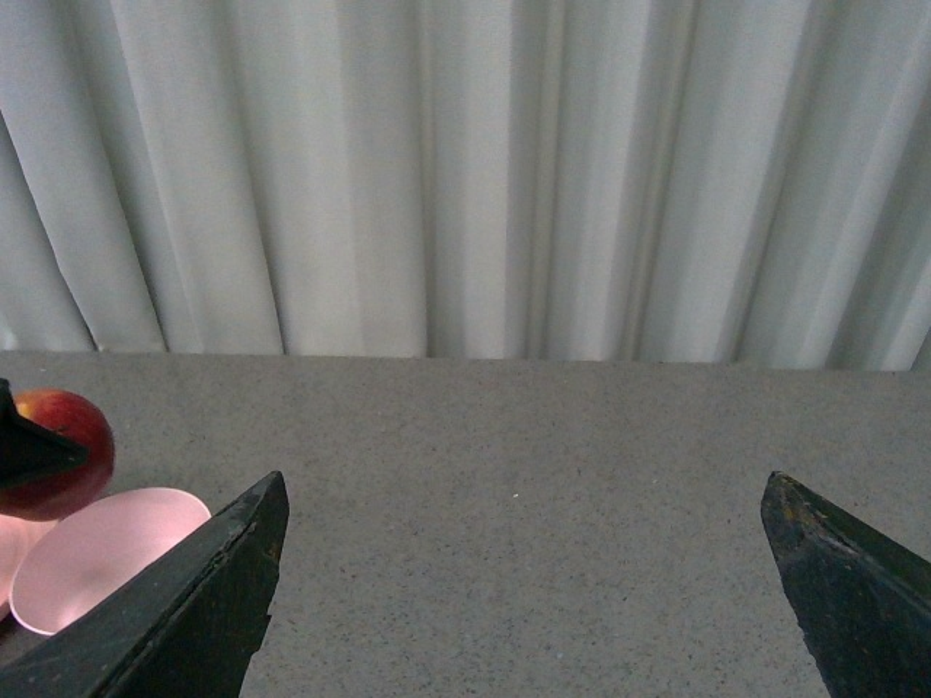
Prompt: How far does the bowl at (101, 566) lie from the point of view of this shot? Roughly is fine.
Response: 417 millimetres.

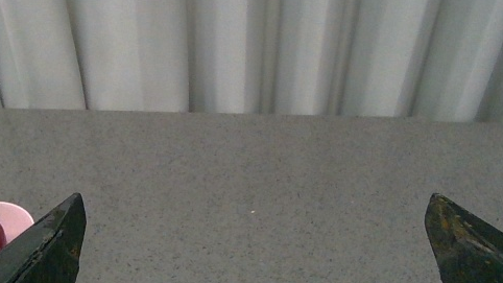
Prompt: How far does the bowl at (9, 216) lie from the point of view of this shot? Roughly is fine.
Response: 435 millimetres.

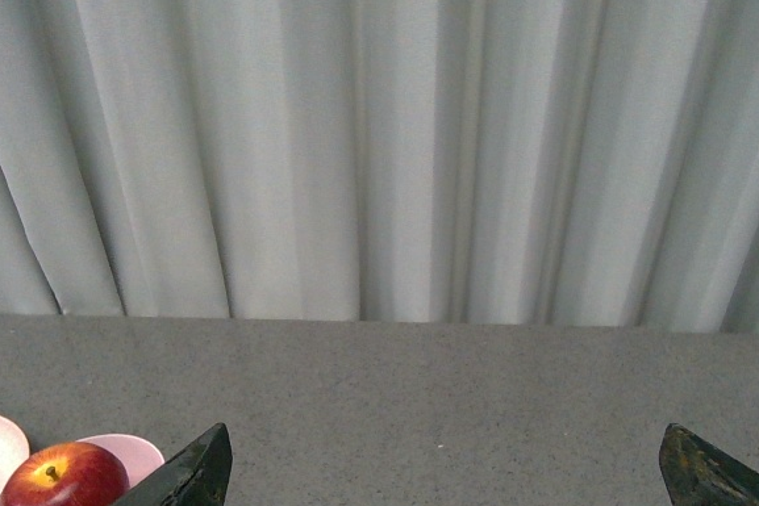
Prompt: How far does the apple at (61, 494) lie from the point of view of this shot? Roughly is fine.
Response: 348 millimetres.

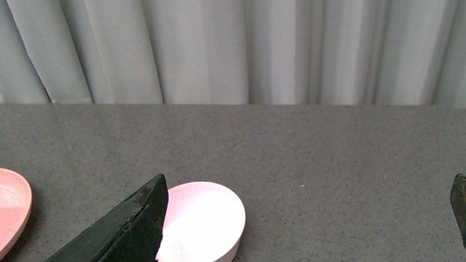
Prompt: How far does the bowl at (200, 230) lie from the point of view of this shot? Roughly is fine.
Response: 436 millimetres.

